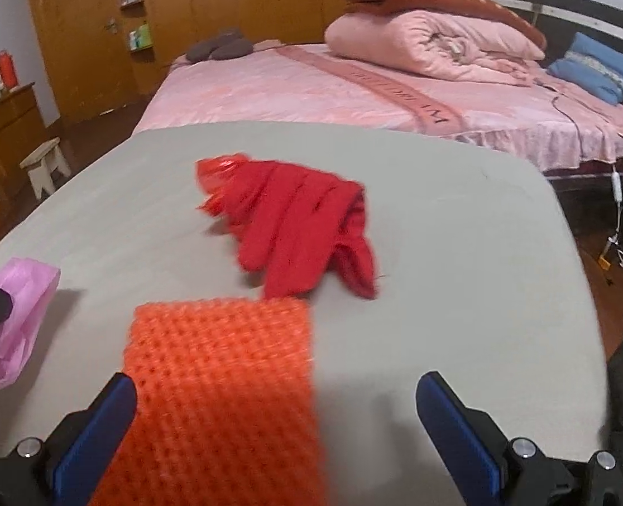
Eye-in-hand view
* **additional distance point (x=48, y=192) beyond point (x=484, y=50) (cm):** 61.1
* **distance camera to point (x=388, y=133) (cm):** 37.6
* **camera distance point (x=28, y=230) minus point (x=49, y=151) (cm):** -119.8
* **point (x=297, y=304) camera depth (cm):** 16.5
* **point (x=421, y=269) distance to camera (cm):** 20.7
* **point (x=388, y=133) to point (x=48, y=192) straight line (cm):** 196.8
